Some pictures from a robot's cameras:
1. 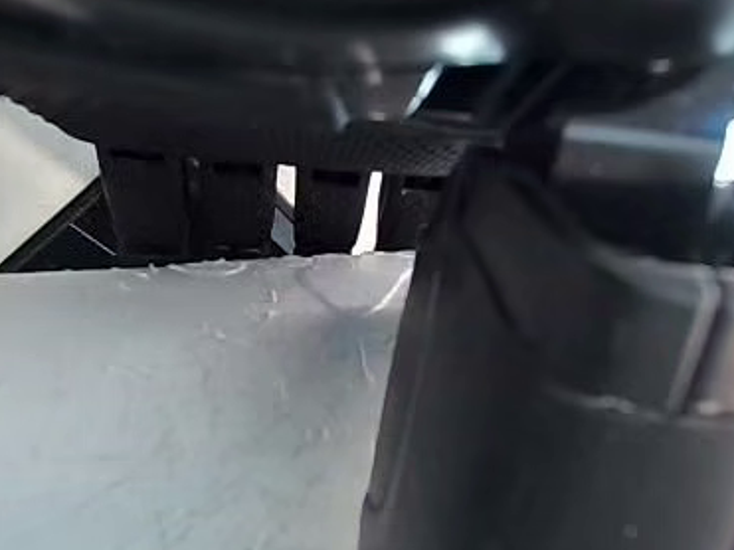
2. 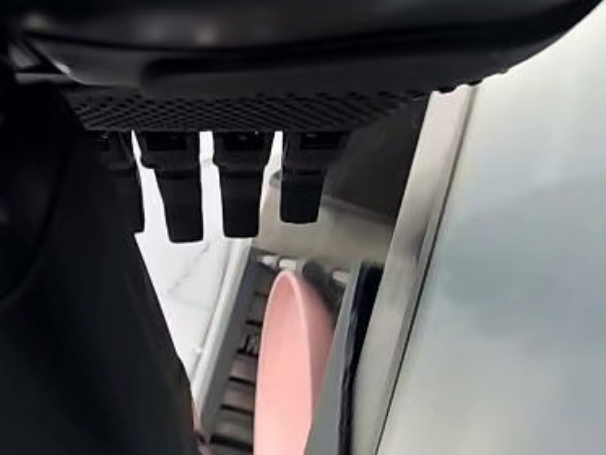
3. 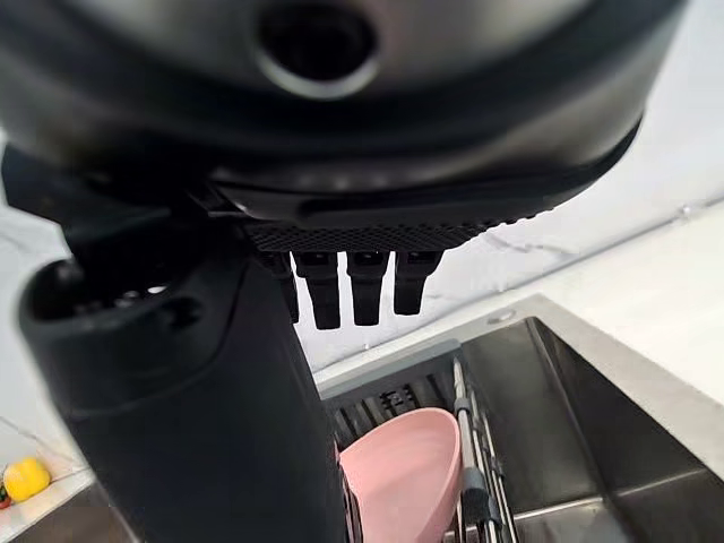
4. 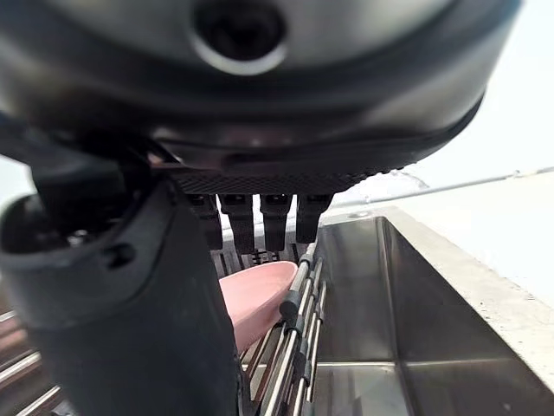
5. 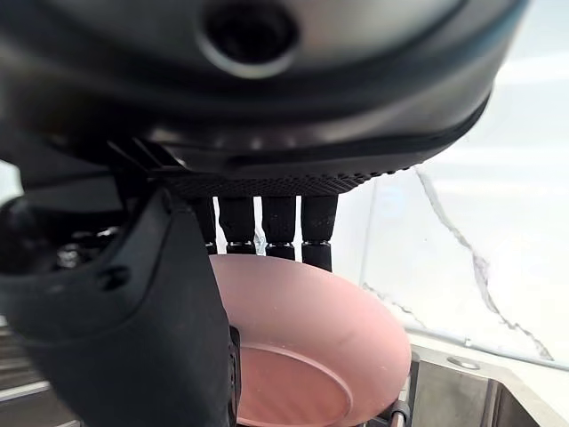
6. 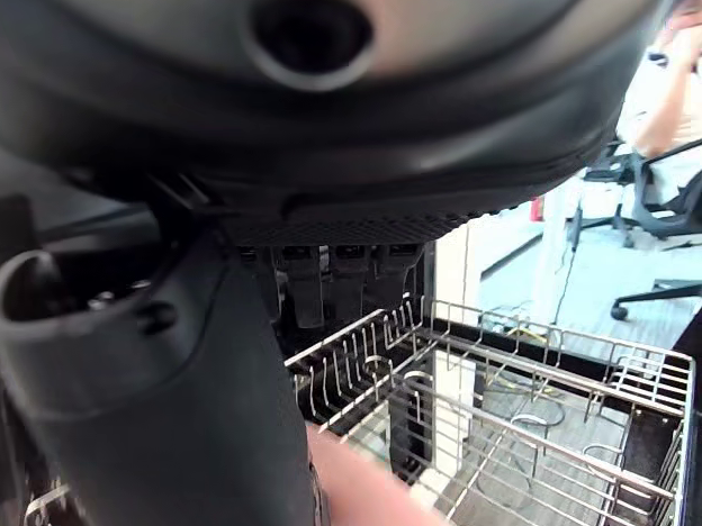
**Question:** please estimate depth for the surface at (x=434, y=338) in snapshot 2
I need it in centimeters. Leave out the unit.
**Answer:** 13.5

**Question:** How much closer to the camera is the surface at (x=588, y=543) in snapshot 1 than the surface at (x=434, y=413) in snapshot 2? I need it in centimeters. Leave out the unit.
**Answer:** 8.0

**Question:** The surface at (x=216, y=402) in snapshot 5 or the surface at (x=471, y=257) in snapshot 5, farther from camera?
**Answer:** surface at (x=471, y=257) in snapshot 5

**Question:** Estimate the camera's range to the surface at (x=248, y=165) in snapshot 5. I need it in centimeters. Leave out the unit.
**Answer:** 6.0

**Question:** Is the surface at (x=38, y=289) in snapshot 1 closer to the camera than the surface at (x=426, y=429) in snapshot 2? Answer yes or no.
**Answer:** yes

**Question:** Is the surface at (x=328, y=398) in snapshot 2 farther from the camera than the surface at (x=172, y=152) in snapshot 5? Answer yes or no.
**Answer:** yes

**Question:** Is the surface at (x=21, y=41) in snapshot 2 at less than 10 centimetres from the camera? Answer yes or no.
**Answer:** yes

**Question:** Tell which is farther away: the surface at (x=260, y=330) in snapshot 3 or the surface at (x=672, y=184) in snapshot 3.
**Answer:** surface at (x=672, y=184) in snapshot 3

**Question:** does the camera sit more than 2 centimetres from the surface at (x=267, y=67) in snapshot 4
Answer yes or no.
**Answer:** yes

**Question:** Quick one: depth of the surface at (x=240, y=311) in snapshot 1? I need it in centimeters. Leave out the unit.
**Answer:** 9.2

